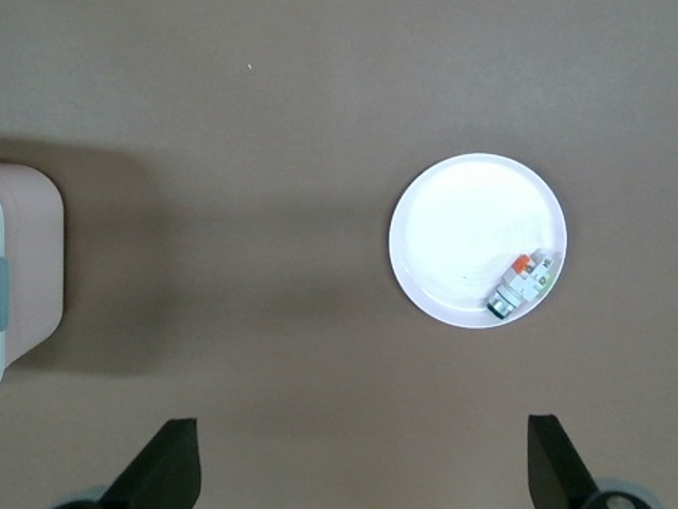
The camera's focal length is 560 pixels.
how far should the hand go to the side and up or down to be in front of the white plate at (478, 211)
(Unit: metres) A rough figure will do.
right by 0.10 / up by 0.02
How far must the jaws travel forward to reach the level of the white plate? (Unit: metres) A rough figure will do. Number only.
0.43
